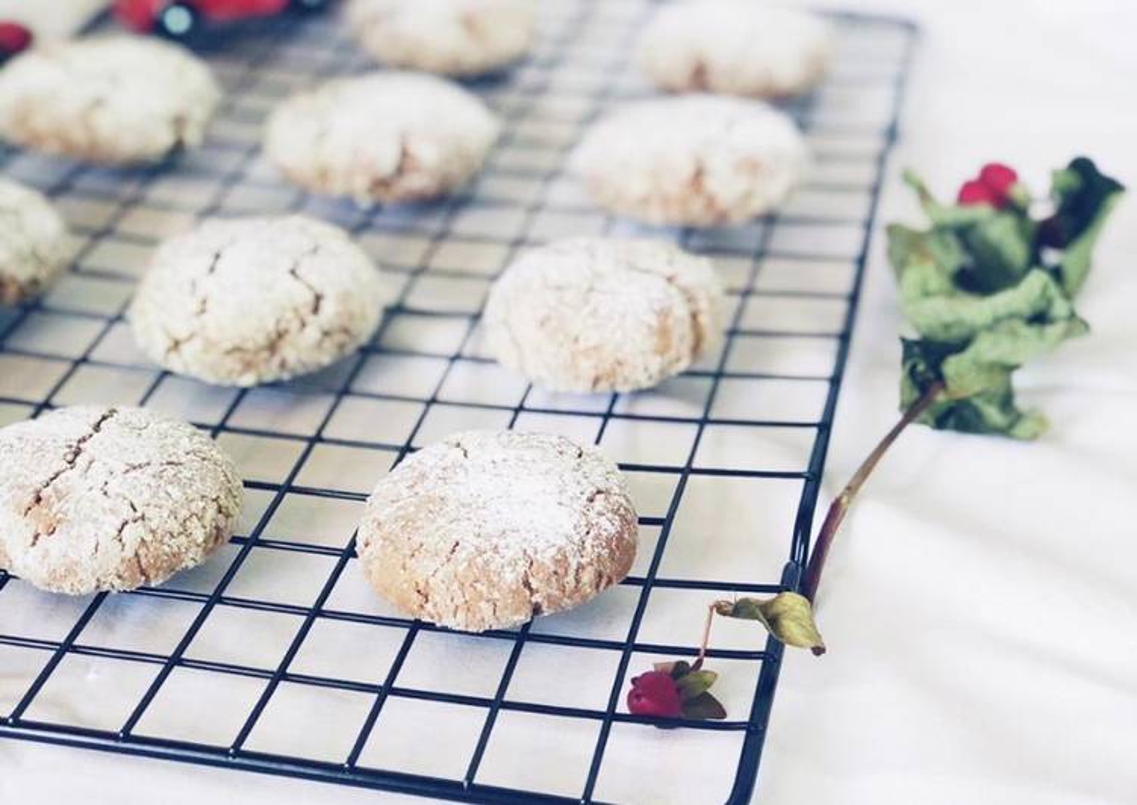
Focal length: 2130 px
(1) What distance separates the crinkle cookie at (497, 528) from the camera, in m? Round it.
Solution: roughly 0.38m
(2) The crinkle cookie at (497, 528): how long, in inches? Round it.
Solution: roughly 2in
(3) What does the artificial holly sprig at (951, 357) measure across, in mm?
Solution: roughly 46mm
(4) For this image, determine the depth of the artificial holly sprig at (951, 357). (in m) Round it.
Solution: roughly 0.43m
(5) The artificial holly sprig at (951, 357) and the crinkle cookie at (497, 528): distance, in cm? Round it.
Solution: roughly 11cm
